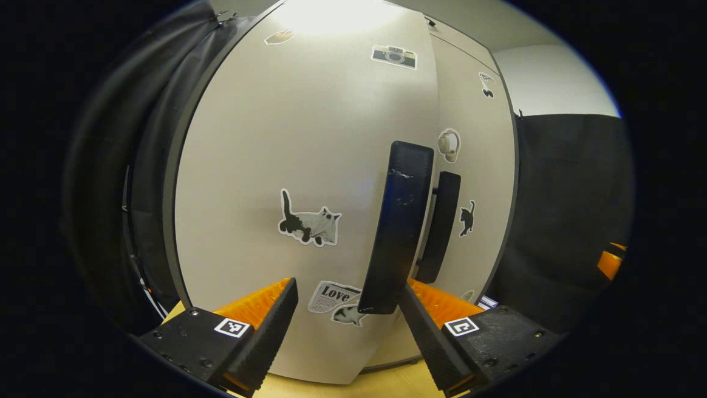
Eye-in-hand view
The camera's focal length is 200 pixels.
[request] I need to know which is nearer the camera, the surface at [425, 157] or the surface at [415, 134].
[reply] surface at [425, 157]
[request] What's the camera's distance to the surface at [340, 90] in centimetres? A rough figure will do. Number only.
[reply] 15
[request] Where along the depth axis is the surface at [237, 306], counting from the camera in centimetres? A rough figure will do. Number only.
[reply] 8
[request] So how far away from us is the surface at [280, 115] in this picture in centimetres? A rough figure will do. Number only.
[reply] 15
